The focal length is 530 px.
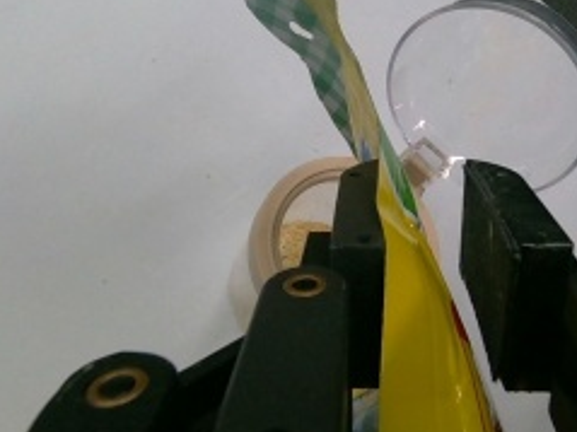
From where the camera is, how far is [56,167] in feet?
0.969

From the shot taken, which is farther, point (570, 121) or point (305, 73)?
point (305, 73)

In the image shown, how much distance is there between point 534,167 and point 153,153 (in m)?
0.207

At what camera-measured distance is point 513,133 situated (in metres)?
0.189

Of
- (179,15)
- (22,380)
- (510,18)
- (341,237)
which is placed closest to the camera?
(341,237)

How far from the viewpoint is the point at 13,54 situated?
0.310 meters

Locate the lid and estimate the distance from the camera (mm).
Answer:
(496, 85), 183 mm

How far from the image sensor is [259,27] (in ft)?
1.144

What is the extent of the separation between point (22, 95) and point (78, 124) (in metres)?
0.032

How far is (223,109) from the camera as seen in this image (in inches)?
12.77

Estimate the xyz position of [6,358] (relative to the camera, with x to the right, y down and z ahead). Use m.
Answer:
(-0.126, 0.065, 0.264)

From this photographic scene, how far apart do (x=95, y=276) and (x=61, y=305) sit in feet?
0.064

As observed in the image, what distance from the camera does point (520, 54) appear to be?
0.168 m

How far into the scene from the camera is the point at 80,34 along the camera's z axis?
322 millimetres

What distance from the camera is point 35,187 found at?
0.951 feet

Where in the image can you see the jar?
[286,247]

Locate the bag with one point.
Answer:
[423, 370]

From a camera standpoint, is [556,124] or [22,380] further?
[22,380]

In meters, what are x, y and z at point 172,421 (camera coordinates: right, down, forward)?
(-0.013, 0.024, 0.064)

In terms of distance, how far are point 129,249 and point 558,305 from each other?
0.246 metres
